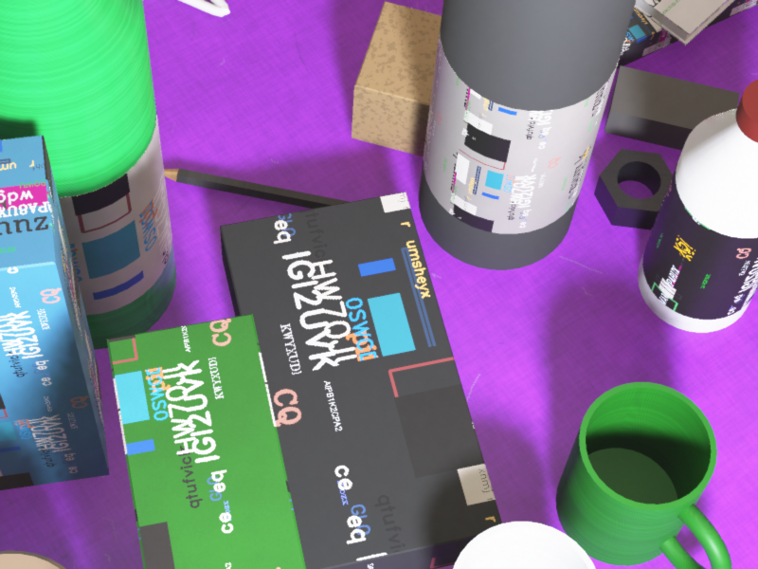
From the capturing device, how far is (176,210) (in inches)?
36.49

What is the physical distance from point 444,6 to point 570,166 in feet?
0.381

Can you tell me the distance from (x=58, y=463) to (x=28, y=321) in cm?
15.3

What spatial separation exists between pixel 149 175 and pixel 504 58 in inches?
6.89

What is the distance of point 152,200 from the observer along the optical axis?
0.799 m

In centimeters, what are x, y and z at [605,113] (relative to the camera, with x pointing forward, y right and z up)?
(97.2, 13.3, 10.0)

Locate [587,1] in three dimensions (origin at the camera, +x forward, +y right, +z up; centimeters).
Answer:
(71.4, 9.0, 12.2)

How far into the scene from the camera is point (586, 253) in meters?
0.926

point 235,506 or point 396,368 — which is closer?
point 235,506

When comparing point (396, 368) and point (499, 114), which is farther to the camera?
point (396, 368)

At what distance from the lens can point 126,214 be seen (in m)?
0.783

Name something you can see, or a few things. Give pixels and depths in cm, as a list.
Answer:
- block [662, 107]: 94.8 cm
- mug [643, 467]: 86.2 cm

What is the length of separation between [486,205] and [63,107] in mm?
257

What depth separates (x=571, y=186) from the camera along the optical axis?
865mm

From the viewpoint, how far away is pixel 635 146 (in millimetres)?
962

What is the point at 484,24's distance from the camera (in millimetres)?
741

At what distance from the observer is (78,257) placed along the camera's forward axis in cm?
79.6

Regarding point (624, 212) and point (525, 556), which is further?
point (624, 212)
